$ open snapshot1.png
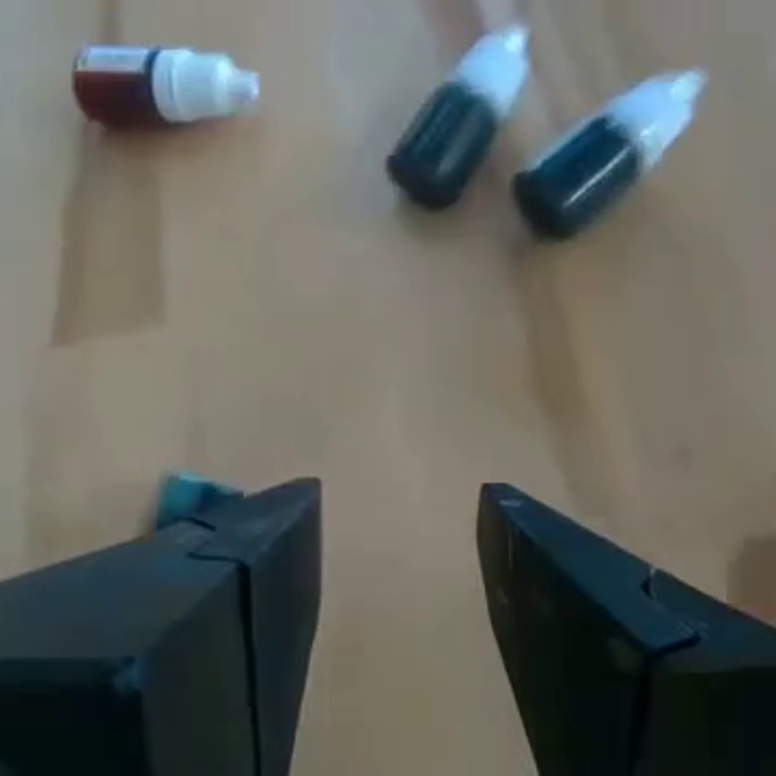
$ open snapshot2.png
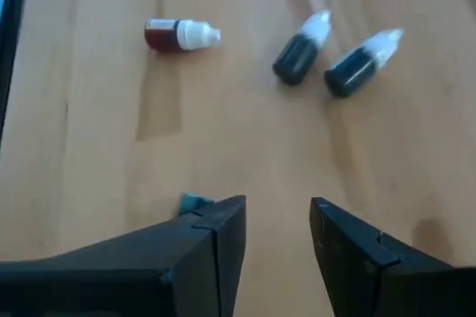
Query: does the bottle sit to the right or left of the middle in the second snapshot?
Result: right
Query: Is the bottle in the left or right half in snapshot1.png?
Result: right
